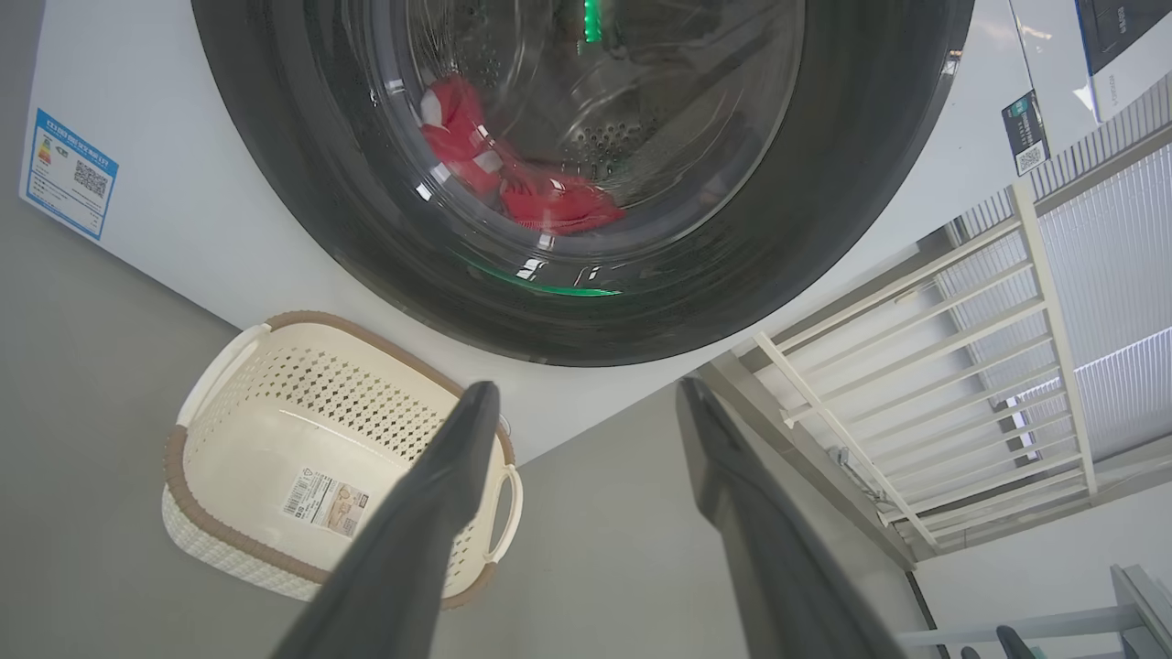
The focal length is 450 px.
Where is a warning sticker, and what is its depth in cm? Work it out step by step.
Position in the image: (327, 502)
Endpoints: (316, 525), (336, 479)
Span in pixels = √((336 - 316)² + (525 - 479)²) = 50 px
True span ≈ 5.2 cm
Distance from the camera = focal length × true span / span in pixels = 450 × 5.2 / 50 = 46.8 cm
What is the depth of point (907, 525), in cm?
207.1
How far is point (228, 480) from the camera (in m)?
0.43
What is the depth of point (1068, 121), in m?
0.32
